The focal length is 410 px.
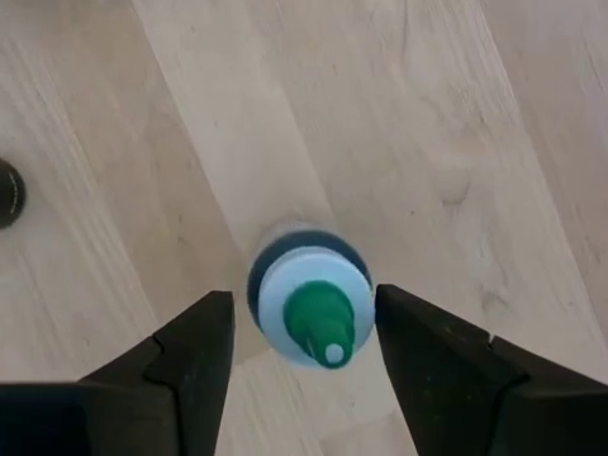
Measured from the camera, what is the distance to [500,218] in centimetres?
19.4

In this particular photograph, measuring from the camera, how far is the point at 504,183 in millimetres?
193

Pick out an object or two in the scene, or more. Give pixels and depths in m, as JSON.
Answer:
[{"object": "green-tipped food coloring bottle", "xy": [314, 304], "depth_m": 0.086}]

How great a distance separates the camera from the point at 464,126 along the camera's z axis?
7.48 inches

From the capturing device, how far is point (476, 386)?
0.220ft

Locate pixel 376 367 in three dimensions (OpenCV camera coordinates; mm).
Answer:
(34, 66, 195)

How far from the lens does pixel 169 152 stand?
0.183m

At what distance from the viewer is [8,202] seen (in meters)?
0.167

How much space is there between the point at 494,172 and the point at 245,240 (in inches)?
4.60

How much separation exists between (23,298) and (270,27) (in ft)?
0.562

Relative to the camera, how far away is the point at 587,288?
198 mm

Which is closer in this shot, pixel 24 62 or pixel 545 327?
pixel 24 62

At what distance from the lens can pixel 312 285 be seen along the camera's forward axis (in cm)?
9.0

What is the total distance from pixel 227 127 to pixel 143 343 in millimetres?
134

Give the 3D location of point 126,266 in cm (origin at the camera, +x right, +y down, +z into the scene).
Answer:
(-8.4, 1.8, 18.5)

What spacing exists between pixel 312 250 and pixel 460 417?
0.143 ft
